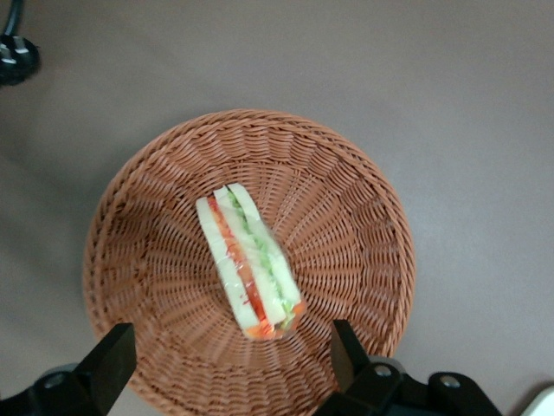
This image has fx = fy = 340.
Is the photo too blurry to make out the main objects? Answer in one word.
No
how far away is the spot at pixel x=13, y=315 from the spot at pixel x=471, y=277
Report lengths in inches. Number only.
19
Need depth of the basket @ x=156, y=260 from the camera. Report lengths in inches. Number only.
13
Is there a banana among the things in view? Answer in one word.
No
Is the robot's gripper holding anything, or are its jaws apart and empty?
Jaws apart and empty
